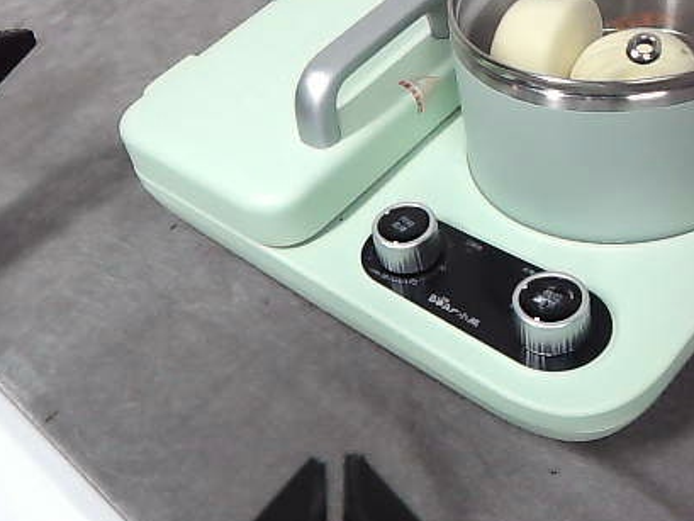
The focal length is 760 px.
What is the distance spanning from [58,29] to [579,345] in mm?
640

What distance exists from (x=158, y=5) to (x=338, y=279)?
47.9 centimetres

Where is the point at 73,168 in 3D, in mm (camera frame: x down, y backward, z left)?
(-72, -606, 216)

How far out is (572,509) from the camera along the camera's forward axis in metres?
0.34

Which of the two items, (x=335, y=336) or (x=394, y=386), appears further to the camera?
(x=335, y=336)

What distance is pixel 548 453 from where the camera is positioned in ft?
1.20

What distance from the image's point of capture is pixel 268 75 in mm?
474

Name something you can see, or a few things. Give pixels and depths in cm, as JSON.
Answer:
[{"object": "steamer", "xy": [625, 151], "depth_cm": 33.0}]

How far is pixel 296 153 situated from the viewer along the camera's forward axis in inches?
16.48

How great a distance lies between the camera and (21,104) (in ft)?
2.26

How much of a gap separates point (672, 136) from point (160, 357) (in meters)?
0.30

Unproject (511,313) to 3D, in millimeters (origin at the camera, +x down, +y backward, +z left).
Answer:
(24, -354, -76)

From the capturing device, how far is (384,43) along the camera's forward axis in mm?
414

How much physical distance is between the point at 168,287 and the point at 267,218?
12.3 centimetres

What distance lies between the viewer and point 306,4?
52.3 centimetres

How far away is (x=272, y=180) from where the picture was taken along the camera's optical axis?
0.41 meters

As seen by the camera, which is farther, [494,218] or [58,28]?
[58,28]

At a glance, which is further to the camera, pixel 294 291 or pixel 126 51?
pixel 126 51
